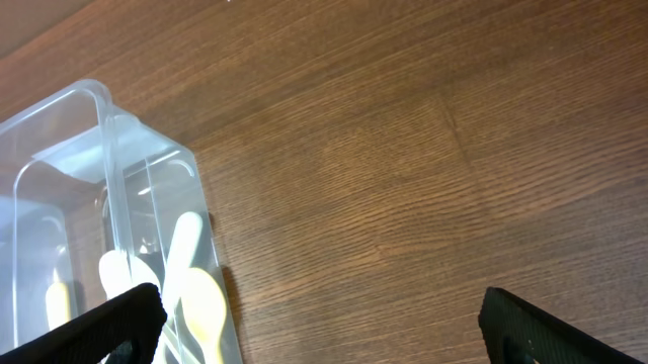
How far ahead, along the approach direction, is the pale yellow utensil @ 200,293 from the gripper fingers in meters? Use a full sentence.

The pale yellow utensil @ 200,293 lies ahead of the gripper tips, along the gripper axis, by 0.109 metres.

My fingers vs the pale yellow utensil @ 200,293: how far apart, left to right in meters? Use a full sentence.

The horizontal offset in the image from the tool tip to the pale yellow utensil @ 200,293 is 0.087 metres to the left.

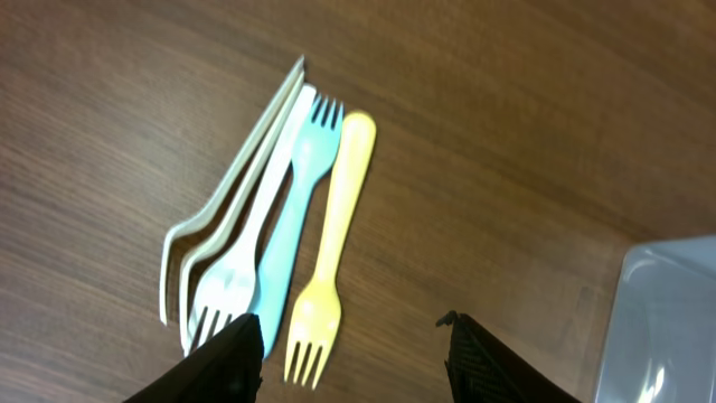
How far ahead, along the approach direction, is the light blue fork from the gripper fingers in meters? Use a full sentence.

The light blue fork lies ahead of the gripper tips, along the gripper axis, by 0.136 metres.

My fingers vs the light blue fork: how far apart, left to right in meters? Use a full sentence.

The horizontal offset in the image from the tool tip to the light blue fork is 0.024 metres to the left.

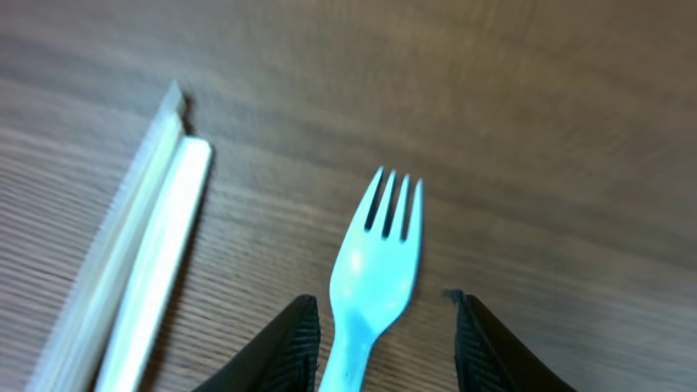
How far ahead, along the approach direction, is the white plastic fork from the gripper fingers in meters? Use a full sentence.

The white plastic fork lies ahead of the gripper tips, along the gripper axis, by 0.036 metres.

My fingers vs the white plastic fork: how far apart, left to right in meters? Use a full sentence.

The horizontal offset in the image from the tool tip to the white plastic fork is 0.005 metres to the left.

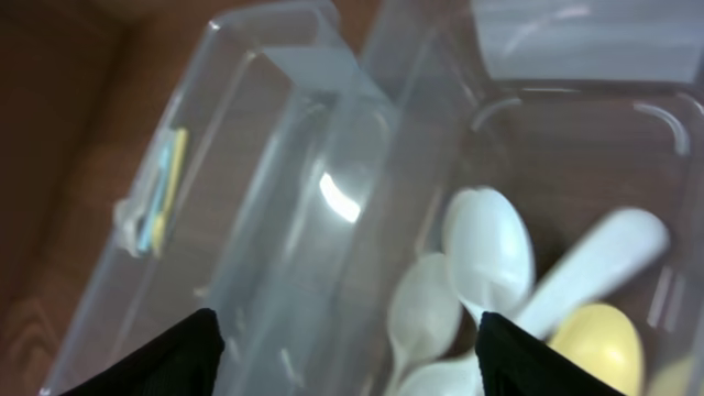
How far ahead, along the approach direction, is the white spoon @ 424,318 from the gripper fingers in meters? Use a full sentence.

The white spoon @ 424,318 lies ahead of the gripper tips, along the gripper axis, by 0.075 metres.

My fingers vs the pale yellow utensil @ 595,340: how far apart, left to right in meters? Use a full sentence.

The horizontal offset in the image from the tool tip to the pale yellow utensil @ 595,340 is 0.104 metres to the right.

